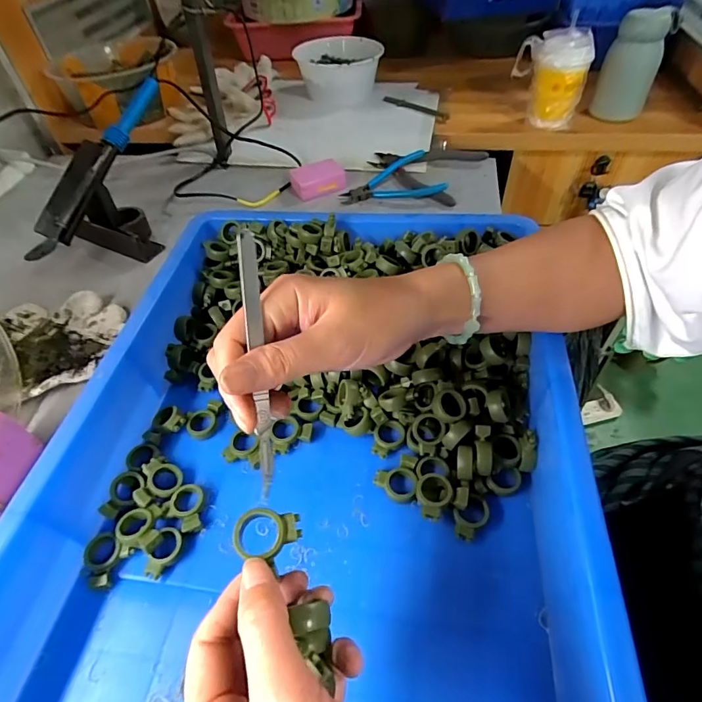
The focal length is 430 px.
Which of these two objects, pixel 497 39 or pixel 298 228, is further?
pixel 497 39

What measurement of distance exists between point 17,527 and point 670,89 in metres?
1.05

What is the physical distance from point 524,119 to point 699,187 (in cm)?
58.3

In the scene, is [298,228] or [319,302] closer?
[319,302]

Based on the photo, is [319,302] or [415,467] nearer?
[319,302]

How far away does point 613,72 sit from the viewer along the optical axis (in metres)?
0.70

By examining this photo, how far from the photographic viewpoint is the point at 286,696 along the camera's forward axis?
0.531ft

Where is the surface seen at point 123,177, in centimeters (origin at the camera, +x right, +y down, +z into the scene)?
(-39.5, -30.2, 75.5)

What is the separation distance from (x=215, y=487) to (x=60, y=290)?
37.9cm

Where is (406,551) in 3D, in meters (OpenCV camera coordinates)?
(0.041, 0.146, 0.317)

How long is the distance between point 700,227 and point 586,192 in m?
0.59

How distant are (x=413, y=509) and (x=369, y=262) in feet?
0.77

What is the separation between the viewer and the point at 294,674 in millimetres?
170

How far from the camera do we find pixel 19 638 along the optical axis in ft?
0.92

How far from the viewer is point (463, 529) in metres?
0.32

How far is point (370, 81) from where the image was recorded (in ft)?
2.73

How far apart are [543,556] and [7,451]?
0.42 metres

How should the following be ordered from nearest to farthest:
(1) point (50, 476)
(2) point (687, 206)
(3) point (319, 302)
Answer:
(3) point (319, 302)
(2) point (687, 206)
(1) point (50, 476)

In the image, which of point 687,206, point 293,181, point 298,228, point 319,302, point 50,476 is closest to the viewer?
point 319,302

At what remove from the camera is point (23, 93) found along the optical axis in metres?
0.81

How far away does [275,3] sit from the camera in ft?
3.06

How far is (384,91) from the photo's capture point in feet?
2.80

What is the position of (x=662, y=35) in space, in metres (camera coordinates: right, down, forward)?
(0.460, -0.466, 0.641)
